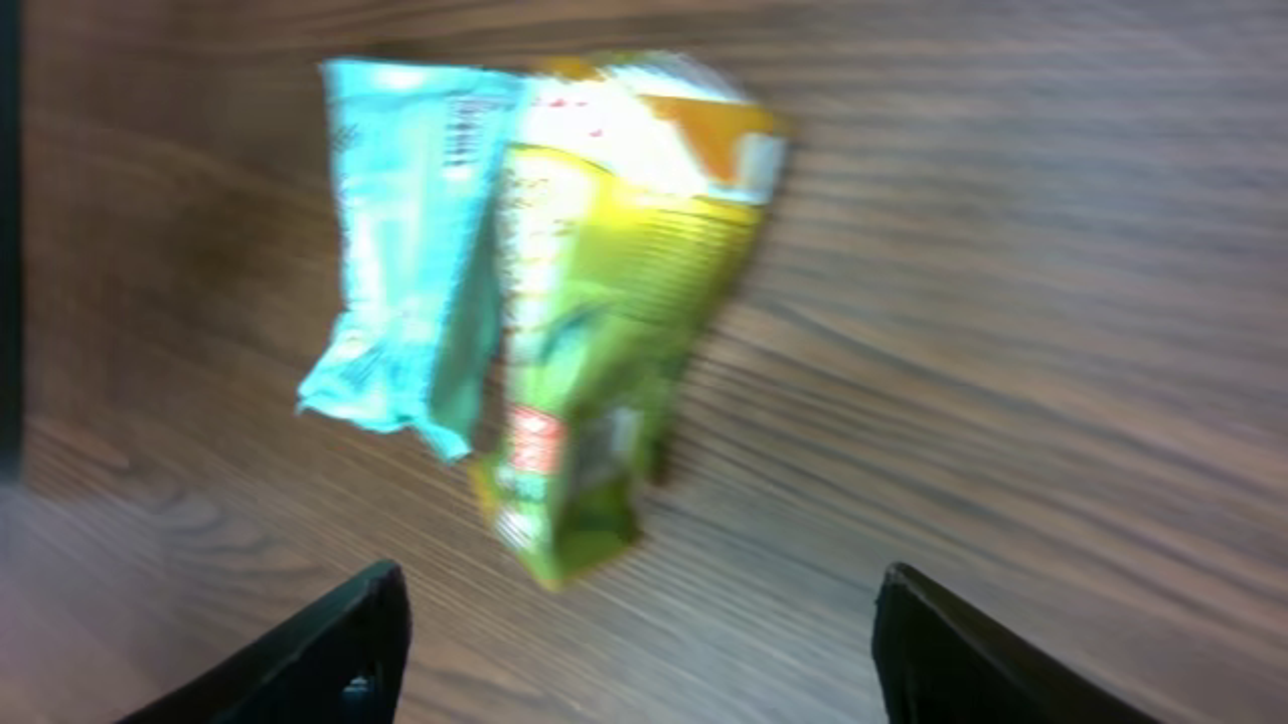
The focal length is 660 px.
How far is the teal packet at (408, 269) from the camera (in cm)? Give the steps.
Real span ≈ 12.4 cm
Edges: (396, 429), (424, 66)
Span in the image = √((424 - 396)² + (429 - 66)²) = 364 px
Depth = focal length · real span / span in the image = 660 · 12.4 / 364 = 22.5 cm
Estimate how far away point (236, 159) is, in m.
0.277
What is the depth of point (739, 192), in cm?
15.5
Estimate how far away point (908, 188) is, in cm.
17.4
